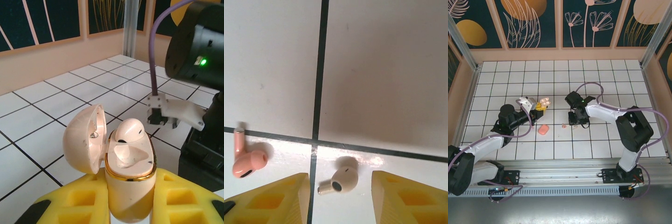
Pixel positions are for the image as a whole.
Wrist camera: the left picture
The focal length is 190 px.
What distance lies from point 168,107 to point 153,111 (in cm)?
2.0

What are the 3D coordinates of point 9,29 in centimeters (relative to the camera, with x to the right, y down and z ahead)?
(-25.7, -20.6, 47.8)

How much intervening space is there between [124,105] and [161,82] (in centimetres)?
20.2

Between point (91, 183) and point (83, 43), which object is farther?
point (83, 43)

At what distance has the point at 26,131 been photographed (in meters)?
0.403

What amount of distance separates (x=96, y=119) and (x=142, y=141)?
2.7cm

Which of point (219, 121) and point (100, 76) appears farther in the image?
point (100, 76)

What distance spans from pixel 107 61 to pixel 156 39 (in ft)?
0.764

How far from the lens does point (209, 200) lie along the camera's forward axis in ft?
0.197

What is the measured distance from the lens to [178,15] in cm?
67.8

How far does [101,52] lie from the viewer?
766mm

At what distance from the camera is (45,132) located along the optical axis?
0.401 metres

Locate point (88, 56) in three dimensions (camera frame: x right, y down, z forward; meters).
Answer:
(-0.088, -0.212, 0.717)

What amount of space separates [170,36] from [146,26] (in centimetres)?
11.4

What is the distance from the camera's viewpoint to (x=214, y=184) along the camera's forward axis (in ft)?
0.681

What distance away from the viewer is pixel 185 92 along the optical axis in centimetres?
56.5

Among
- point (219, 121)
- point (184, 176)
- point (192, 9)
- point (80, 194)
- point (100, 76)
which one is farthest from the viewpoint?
point (100, 76)

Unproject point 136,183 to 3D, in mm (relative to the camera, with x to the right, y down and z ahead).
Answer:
(9, 27, 67)

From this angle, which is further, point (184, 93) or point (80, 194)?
point (184, 93)

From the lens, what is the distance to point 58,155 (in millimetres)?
349

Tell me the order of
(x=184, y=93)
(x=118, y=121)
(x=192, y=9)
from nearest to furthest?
(x=192, y=9), (x=118, y=121), (x=184, y=93)

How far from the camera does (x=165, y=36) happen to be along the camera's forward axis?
0.757 metres

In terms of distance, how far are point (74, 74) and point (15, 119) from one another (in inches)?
11.00
